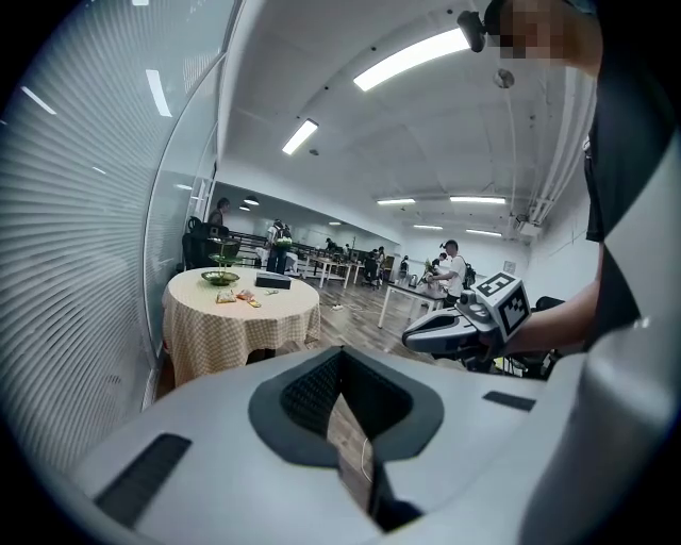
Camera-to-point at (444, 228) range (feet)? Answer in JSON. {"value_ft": 17.8}
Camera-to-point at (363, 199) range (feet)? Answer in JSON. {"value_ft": 18.2}
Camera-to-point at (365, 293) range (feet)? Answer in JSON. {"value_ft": 15.4}
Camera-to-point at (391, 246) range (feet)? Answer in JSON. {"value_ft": 19.3}
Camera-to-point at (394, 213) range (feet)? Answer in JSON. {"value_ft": 19.5}
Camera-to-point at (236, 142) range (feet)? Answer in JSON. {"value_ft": 9.7}
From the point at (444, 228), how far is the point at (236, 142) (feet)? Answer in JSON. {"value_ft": 23.6}
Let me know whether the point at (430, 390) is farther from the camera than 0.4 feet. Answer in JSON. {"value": false}
